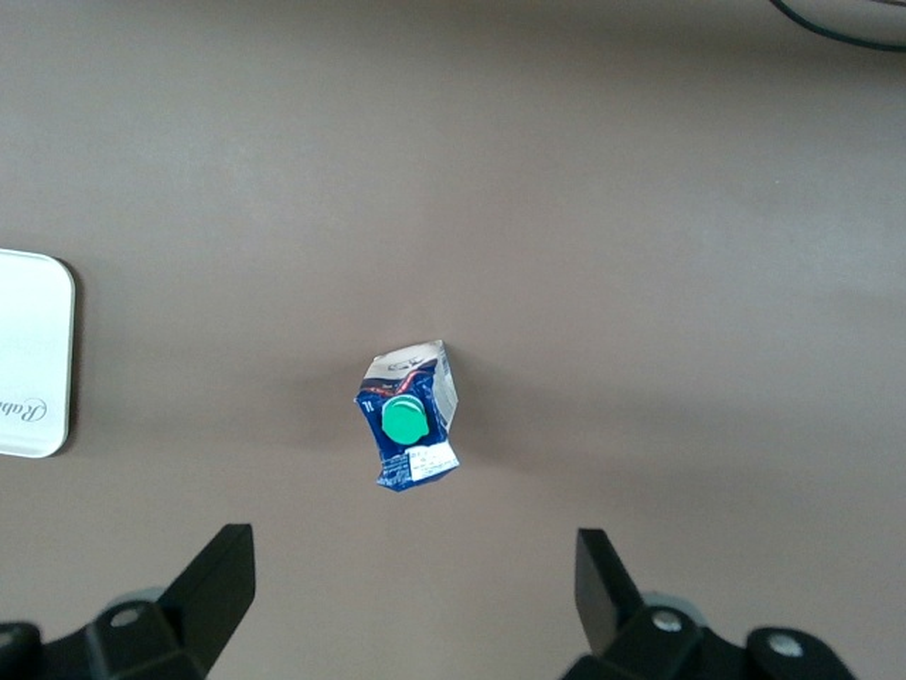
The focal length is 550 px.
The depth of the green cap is 15 inches.
